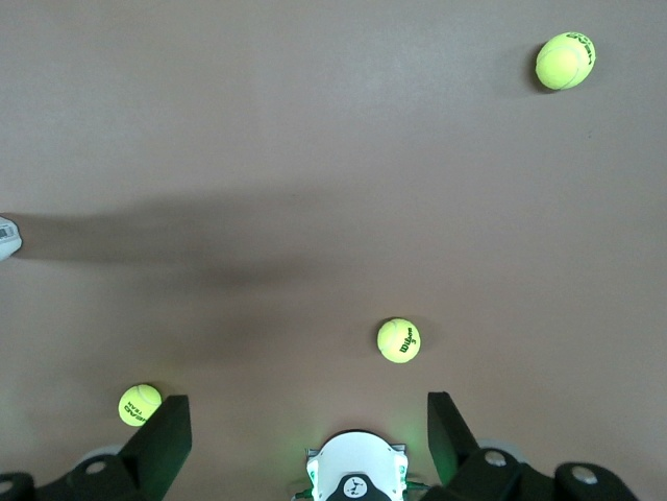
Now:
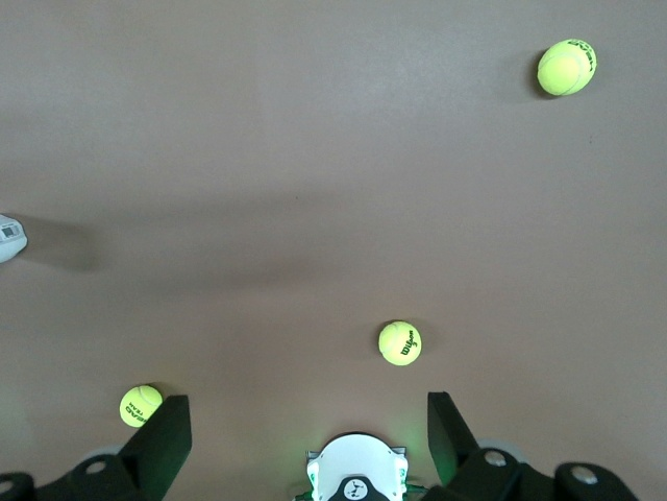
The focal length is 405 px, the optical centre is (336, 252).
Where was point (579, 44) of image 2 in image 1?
[578, 37]
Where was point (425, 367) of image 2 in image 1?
[424, 365]
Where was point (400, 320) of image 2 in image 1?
[399, 318]
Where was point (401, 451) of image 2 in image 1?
[401, 448]
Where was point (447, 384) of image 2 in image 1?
[447, 382]
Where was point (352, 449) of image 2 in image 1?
[352, 446]
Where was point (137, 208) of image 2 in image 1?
[133, 206]
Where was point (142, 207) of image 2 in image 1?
[138, 205]
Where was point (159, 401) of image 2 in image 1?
[159, 400]
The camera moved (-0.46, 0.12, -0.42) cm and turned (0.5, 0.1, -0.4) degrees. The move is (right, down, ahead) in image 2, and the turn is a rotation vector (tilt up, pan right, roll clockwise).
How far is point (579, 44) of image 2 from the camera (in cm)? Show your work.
In image 1: (578, 37)
Lens distortion: small
Without the rotation = (578, 37) rotated by (-0.5, -0.1, 0.4) degrees = (577, 43)
Shift in x = 577 - 579 = -2 px, too small to triangulate
Estimated depth ≈ 51.0 cm
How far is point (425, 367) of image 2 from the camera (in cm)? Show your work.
In image 1: (424, 365)
Lens distortion: small
Without the rotation = (424, 365) rotated by (-0.5, -0.1, 0.4) degrees = (423, 369)
Shift in x = 423 - 425 = -2 px, too small to triangulate
Estimated depth ≈ 70.8 cm
